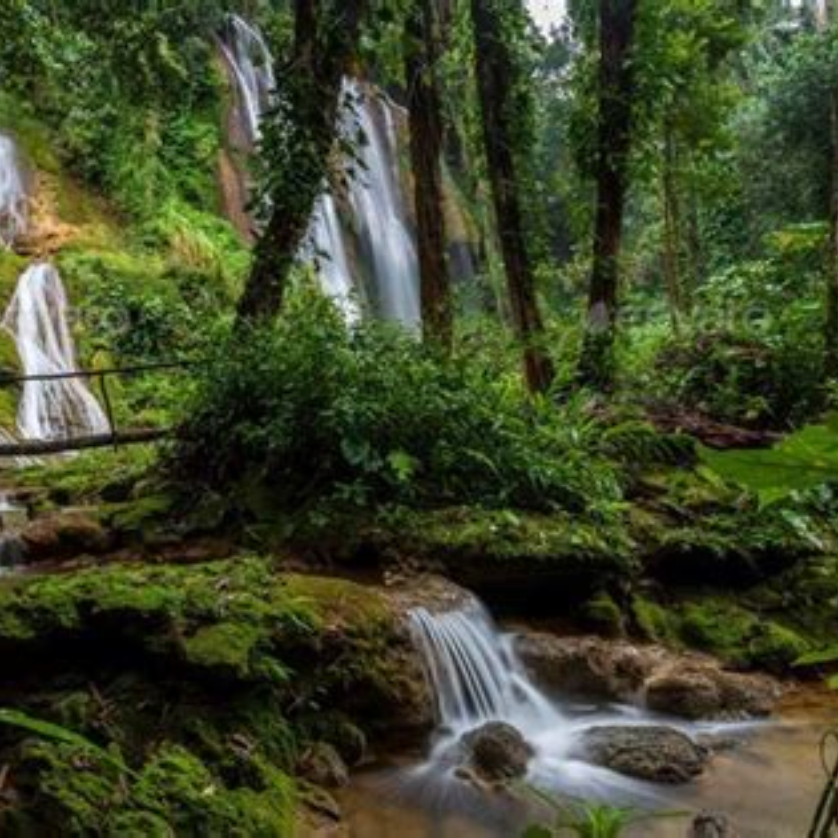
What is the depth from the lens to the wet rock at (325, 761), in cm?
376.2
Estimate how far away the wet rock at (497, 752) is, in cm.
400.8
